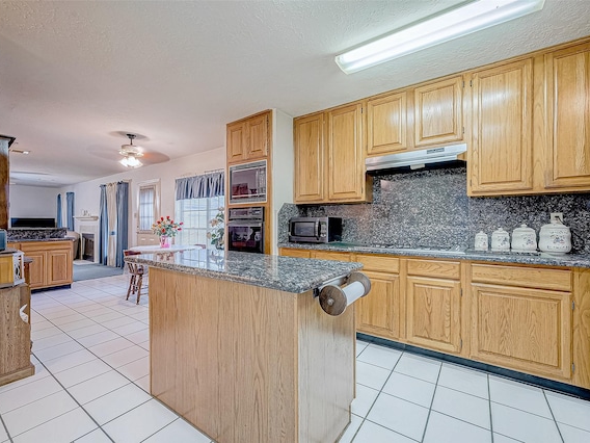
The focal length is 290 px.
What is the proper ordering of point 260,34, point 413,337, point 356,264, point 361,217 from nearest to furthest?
point 356,264 < point 260,34 < point 413,337 < point 361,217

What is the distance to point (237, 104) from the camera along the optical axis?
308 cm

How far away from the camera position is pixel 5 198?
2.84 meters

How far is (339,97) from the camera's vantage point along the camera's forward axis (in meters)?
2.93

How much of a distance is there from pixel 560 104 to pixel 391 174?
1.37 metres

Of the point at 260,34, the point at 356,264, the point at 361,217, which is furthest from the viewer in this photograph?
the point at 361,217

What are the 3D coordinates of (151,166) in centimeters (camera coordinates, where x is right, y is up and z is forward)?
(-327, 124, 648)

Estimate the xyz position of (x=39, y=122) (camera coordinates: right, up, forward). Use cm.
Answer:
(-320, 125, 358)

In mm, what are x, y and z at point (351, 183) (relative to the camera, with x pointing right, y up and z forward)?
(600, 403, 3037)

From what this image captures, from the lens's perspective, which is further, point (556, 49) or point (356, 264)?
point (556, 49)

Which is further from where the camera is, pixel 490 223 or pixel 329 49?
pixel 490 223

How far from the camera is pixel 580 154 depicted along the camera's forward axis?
2039mm

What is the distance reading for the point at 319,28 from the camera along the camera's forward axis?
6.20ft

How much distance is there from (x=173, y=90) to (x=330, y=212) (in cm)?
211

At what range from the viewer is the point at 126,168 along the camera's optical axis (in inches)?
273

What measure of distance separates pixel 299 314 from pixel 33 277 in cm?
534

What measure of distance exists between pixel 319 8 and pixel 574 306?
2.47 metres

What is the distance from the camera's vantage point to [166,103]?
3051 mm

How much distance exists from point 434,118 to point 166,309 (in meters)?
2.62

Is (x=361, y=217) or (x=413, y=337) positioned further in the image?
(x=361, y=217)

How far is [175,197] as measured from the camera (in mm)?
5897

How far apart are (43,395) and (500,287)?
324cm

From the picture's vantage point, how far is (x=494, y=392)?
194 centimetres
